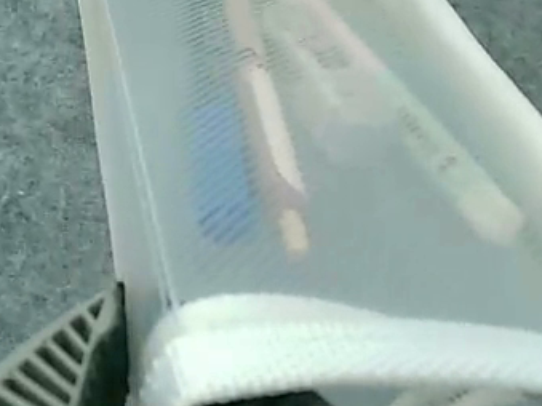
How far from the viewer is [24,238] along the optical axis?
222mm

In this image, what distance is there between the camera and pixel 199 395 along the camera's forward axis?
0.102 meters

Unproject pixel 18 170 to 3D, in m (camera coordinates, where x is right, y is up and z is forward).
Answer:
(-0.080, 0.011, 0.225)

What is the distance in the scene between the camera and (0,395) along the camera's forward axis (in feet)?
0.323

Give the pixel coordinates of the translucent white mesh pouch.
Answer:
(338, 144)

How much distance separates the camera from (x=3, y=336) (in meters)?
0.217

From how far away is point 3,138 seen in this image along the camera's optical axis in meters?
0.225

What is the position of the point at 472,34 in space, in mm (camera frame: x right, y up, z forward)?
(70, 59, 263)

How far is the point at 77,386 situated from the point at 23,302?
0.410ft

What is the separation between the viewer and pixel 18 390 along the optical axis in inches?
4.00

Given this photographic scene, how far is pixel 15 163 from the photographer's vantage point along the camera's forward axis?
225mm

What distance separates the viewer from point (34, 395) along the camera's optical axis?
0.329 ft

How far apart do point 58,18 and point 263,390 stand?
0.564 ft

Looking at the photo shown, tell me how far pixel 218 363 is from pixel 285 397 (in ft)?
0.036
